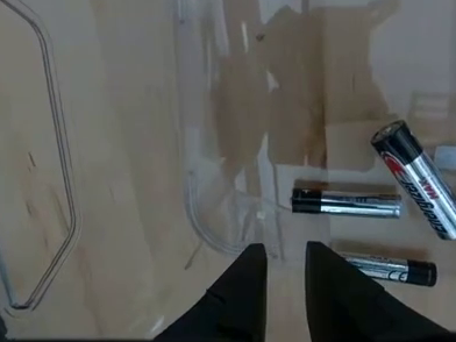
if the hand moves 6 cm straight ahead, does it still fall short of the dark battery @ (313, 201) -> no
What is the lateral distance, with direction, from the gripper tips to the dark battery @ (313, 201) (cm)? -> right 1.8
